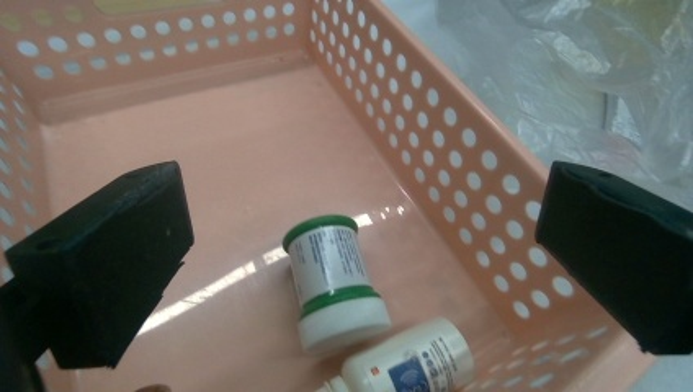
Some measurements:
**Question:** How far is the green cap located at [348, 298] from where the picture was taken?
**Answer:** 5.9 inches

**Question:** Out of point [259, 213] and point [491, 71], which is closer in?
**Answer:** point [259, 213]

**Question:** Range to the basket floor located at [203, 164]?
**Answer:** 8.8 inches

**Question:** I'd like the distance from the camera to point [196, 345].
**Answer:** 6.5 inches

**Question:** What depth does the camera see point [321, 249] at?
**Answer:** 6.3 inches

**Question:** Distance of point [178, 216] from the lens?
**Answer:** 3.1 inches

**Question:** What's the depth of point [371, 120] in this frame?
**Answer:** 9.4 inches

